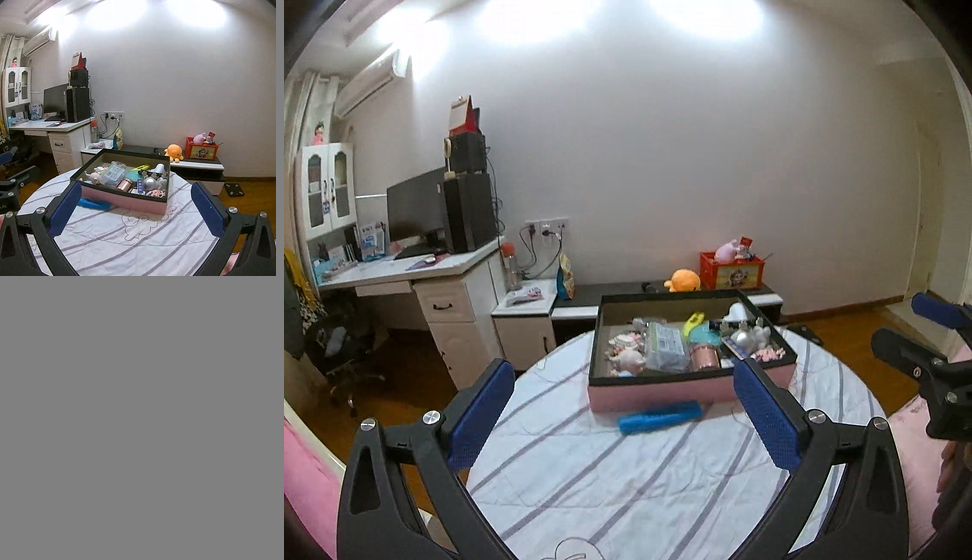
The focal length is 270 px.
1. What distance separates the blue cylinder near [660, 416] from the camera? In metres, please. Digits only.
0.282
2. What distance separates the striped white cloth near [628, 474] from the camera? In metres, please. Digits only.
0.220
3. What distance separates the spot at [593, 461] from the camera? In metres, please. Digits only.
0.237
4. What distance separates the spot at [466, 136] from the camera? In metres, please. Digits only.
0.945
5. What distance separates the spot at [541, 191] from the camera? In metres, please. Digits only.
1.322
